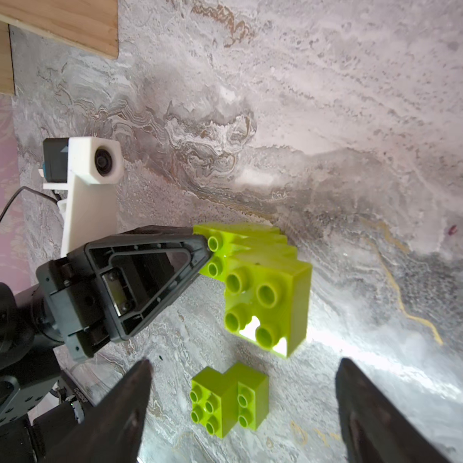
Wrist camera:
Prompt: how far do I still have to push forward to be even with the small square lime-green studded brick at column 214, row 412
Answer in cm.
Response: About 4.9 centimeters along the axis.

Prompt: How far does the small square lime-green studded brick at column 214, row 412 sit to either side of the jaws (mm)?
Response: Something like 19 millimeters left.

